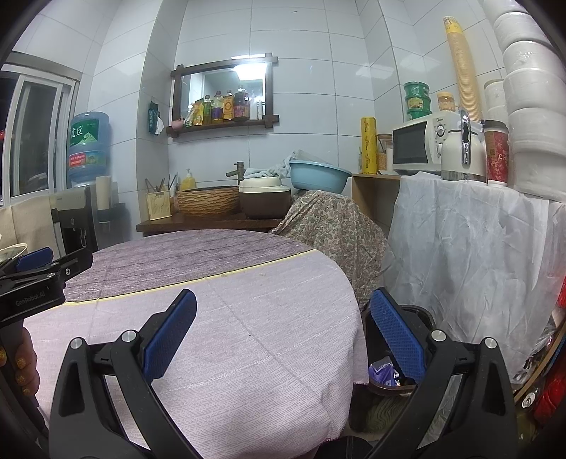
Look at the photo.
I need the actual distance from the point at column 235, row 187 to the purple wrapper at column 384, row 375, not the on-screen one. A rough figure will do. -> ~102 centimeters
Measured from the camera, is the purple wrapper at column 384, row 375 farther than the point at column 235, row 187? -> nope
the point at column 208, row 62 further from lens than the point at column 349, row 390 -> yep
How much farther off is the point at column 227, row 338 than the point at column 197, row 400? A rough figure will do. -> ~10 centimeters
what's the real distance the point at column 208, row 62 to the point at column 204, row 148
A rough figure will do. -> ~66 centimeters
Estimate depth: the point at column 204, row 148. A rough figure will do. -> ~133 centimeters
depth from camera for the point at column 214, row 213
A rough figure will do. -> ~104 centimeters
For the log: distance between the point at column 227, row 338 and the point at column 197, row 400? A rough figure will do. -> ~11 centimeters
